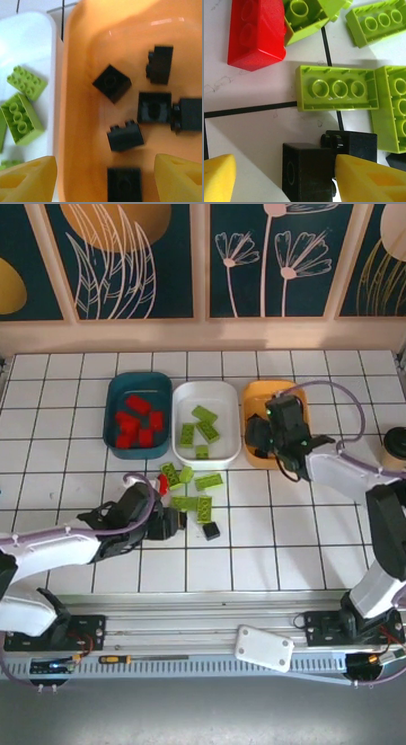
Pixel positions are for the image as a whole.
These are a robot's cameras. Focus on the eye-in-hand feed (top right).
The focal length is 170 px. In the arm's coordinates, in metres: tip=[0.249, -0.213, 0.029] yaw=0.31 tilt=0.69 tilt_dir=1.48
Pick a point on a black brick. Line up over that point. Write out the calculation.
Black brick: at (305, 168)
Where the gripper would land: (283, 161)
Gap right in the image ≈ 0.008 m
Gap up in the image ≈ -0.001 m
Image right, in the arm's axes = (cos(yaw), sin(yaw)) = (cos(0.31), sin(0.31)) = (0.952, 0.305)
Image up, in the arm's axes = (-sin(yaw), cos(yaw)) = (-0.305, 0.952)
Move = gap right × image right + gap up × image up = 0.008 × (0.952, 0.305) + (-0.001) × (-0.305, 0.952) = (0.008, 0.001) m
Target = tip + move = (0.249, -0.213) + (0.008, 0.001) = (0.257, -0.212) m
Distance to move = √(0.008² + 0.001²) = 0.008 m
Lined up already (within 0.02 m)? 0.008 < 0.02, so yes
